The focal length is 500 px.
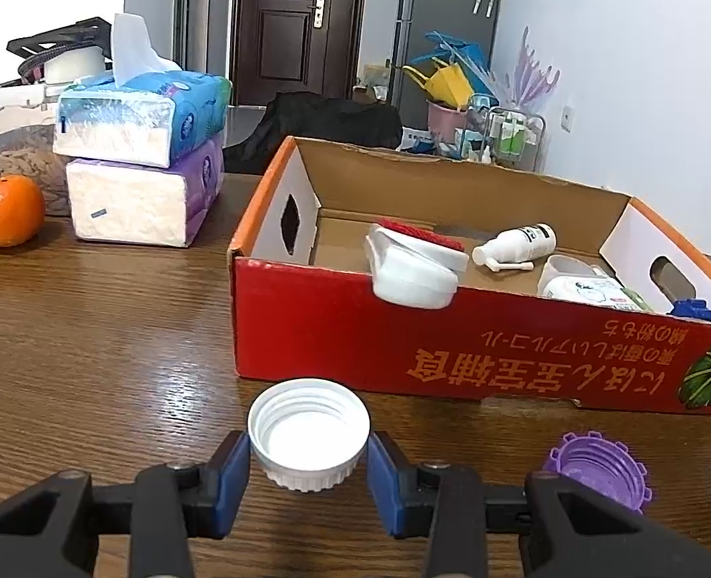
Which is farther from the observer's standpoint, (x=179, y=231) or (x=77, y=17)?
(x=77, y=17)

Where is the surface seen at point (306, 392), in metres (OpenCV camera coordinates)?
(-0.016, 0.034, 0.161)

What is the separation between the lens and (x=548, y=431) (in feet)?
0.79

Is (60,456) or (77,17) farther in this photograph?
(77,17)

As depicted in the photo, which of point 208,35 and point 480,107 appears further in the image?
point 208,35

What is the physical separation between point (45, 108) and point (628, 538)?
442 millimetres

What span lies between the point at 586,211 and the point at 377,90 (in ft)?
12.39

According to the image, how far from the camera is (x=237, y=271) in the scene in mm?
211

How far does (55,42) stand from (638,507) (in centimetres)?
51.9

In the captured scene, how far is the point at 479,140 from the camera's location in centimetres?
198.7

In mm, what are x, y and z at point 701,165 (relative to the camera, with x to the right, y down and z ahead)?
(799, -294, 920)

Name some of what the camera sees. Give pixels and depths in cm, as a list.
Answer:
- spray bottle [513, 246]: 38.5 cm
- wooden table [47, 356]: 23.7 cm
- purple cap [600, 470]: 20.2 cm
- red cardboard box [447, 350]: 23.3 cm
- white screw cap [310, 440]: 15.1 cm

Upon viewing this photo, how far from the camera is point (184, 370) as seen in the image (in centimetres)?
24.6

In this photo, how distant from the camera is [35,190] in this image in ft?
1.11

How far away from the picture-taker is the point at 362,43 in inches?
161.64

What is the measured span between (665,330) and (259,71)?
15.046 feet

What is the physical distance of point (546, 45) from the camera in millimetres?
1832

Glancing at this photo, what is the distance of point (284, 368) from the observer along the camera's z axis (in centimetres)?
24.2
